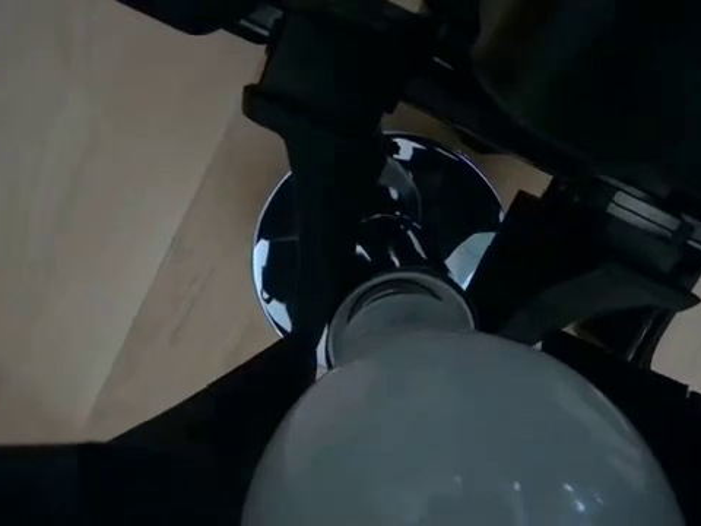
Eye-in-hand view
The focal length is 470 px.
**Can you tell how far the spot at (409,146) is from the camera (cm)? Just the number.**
18.0

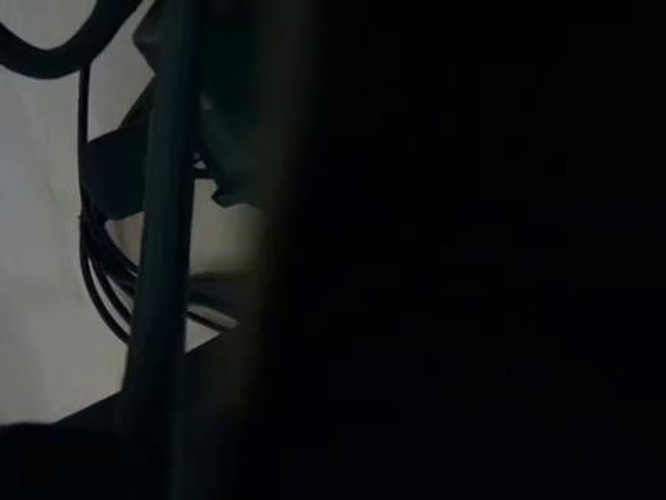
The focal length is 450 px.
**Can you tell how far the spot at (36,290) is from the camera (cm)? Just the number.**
27.0

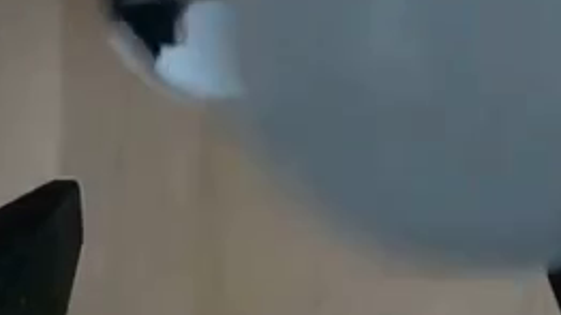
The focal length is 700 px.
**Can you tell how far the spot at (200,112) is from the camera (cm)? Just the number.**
22.2

